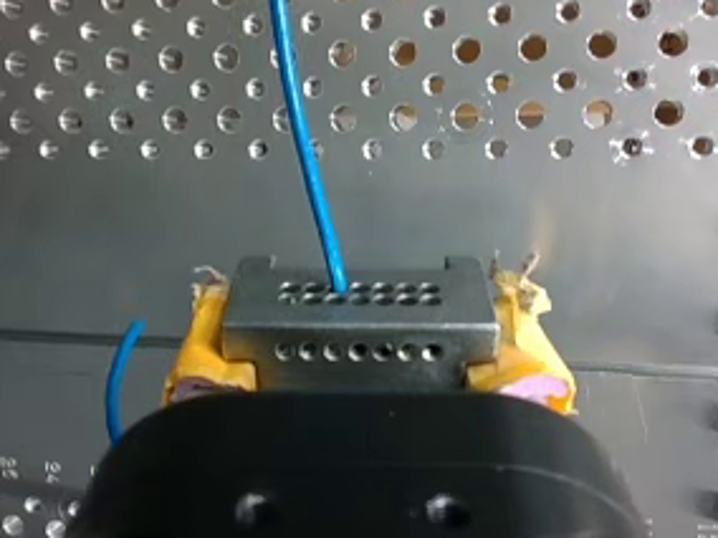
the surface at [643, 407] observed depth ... 0.247 meters
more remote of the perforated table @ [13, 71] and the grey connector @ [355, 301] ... the perforated table
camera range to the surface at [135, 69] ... 0.263 meters
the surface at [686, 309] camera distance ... 0.239 meters
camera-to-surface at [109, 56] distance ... 0.265 meters
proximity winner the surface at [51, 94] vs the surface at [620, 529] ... the surface at [620, 529]
